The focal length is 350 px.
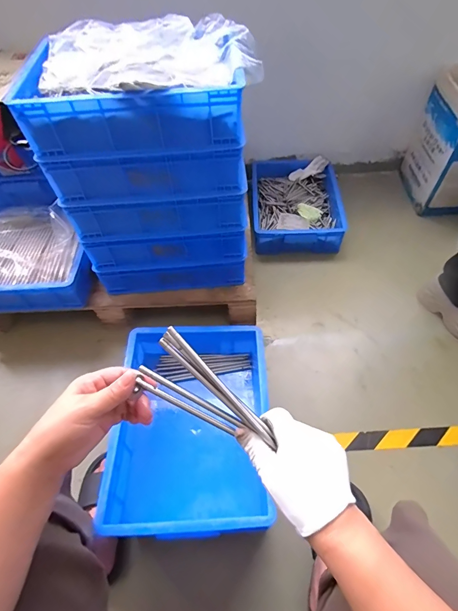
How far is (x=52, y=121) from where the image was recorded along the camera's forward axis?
636 mm

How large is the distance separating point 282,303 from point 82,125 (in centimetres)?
76.7

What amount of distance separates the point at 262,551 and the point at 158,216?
2.458ft

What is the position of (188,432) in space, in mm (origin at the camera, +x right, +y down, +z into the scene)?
(-89, 284, 789)

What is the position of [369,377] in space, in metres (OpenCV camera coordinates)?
(0.409, 0.210, 1.026)

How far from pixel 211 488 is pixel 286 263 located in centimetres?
78.3

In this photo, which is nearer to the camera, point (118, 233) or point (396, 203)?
point (118, 233)

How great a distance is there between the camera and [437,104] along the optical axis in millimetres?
1169

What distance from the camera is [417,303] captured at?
3.475ft

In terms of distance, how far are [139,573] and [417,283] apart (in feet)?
3.444

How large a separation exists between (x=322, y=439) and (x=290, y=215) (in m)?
1.037

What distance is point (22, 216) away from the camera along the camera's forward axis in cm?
111.5

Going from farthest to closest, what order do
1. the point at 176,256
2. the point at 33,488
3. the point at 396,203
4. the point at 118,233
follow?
the point at 396,203
the point at 176,256
the point at 118,233
the point at 33,488

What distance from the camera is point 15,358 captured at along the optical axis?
119.4 cm

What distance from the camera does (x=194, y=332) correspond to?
0.836m

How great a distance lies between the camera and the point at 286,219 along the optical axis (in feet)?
4.132

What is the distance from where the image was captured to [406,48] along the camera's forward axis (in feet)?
4.103

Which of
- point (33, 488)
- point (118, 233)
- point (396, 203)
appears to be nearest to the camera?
point (33, 488)

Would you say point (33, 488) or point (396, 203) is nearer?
point (33, 488)

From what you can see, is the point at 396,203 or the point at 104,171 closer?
the point at 104,171

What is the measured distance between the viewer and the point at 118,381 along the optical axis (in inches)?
15.03

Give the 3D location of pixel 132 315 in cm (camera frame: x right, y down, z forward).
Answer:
(-29.1, 2.9, 107.3)

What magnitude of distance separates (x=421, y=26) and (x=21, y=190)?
1.438m
